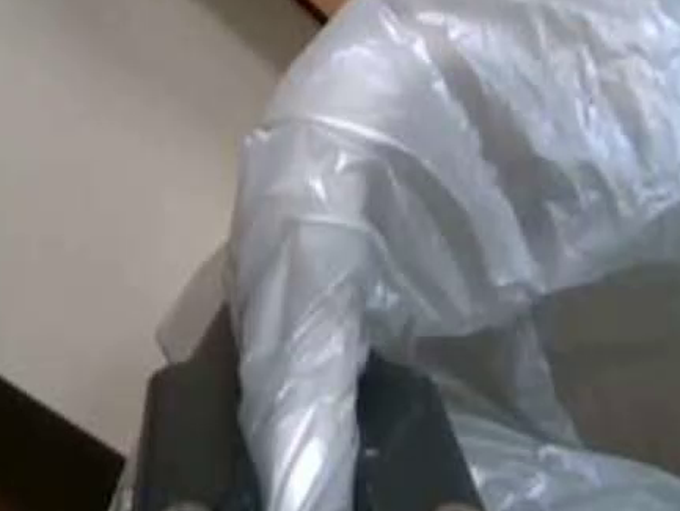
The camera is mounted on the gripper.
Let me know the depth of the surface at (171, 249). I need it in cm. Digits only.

25.3

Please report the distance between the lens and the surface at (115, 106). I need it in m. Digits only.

0.232

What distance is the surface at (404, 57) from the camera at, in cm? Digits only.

14.2

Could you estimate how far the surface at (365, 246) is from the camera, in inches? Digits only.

5.3

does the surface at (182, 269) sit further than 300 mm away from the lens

nope

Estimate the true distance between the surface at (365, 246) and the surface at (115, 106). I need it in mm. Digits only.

126

